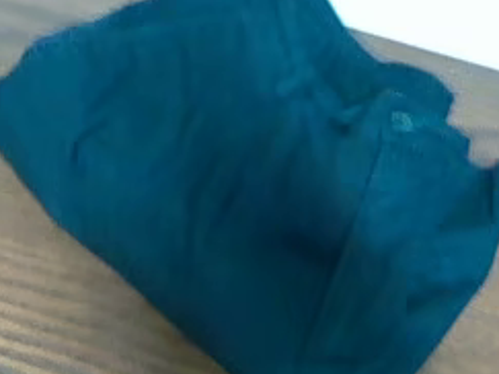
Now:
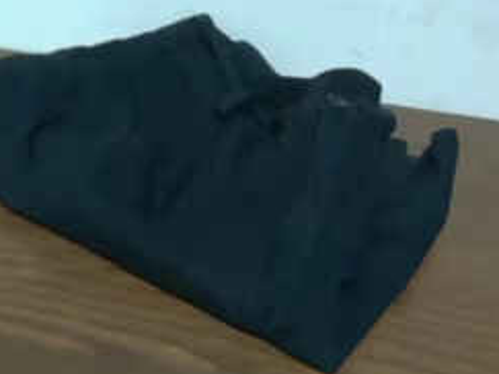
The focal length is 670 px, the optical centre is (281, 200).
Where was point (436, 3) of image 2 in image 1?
out of view
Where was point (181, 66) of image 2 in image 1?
[241, 27]
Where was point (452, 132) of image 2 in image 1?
out of view
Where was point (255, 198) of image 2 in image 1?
[297, 245]
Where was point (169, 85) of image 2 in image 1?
[224, 62]
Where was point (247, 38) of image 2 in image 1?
out of view
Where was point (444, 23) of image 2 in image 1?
out of view
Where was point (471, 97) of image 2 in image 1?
out of view
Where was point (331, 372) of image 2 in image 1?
out of view
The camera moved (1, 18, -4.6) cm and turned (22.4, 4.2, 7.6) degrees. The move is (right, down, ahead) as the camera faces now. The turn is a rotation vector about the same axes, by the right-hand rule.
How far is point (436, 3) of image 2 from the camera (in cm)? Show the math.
Same point in image 1: out of view, so can't triangulate
Depth by eye ≈ 56.6 cm
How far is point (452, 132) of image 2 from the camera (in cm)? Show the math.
Same point in image 1: out of view, so can't triangulate
Depth by eye ≈ 47.6 cm
